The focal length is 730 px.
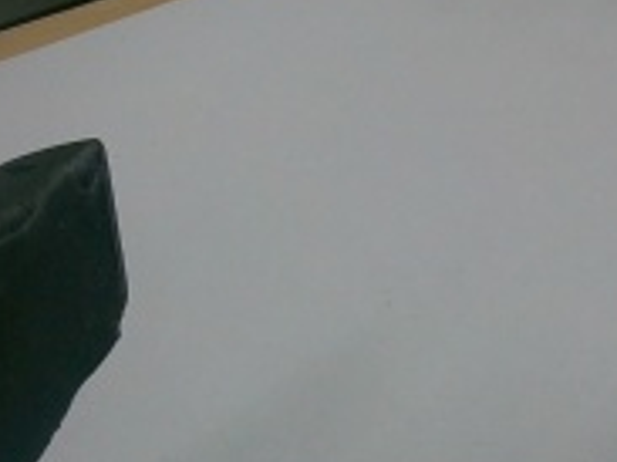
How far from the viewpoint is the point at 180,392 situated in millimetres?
201

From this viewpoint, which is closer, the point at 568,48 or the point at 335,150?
the point at 335,150

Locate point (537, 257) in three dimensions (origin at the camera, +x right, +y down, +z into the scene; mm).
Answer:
(71, 8, 219)

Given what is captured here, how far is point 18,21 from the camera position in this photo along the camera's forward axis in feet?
5.635

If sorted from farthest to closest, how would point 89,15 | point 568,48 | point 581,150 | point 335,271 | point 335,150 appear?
point 89,15 > point 568,48 > point 335,150 > point 581,150 > point 335,271

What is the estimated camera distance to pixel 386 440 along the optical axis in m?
0.178

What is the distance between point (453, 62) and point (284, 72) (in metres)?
0.079

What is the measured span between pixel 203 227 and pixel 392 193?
0.066 m

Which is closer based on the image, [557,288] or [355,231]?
[557,288]

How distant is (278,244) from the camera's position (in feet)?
0.803

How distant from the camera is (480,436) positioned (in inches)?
6.86

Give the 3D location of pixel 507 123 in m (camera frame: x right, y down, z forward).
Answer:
(0.080, -0.043, 0.284)

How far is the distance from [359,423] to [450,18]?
254 millimetres

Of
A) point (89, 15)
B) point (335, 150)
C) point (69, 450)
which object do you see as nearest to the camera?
point (69, 450)

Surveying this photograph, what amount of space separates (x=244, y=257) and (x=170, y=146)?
0.279ft

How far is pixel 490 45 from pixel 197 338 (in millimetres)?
209

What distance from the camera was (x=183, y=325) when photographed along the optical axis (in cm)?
22.1

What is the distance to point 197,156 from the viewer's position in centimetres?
29.6

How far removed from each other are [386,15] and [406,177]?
154 millimetres

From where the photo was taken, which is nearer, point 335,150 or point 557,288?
point 557,288

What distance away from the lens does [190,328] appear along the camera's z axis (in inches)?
8.65

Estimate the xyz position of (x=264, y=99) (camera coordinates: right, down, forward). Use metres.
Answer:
(-0.018, -0.058, 0.327)

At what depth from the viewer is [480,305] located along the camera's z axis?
0.682 ft
